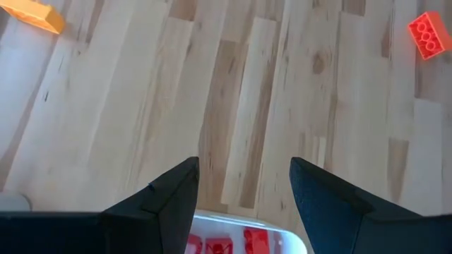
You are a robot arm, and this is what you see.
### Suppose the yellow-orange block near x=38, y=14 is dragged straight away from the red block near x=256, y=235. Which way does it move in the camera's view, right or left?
left

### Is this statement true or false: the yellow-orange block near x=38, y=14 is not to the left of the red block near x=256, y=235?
false

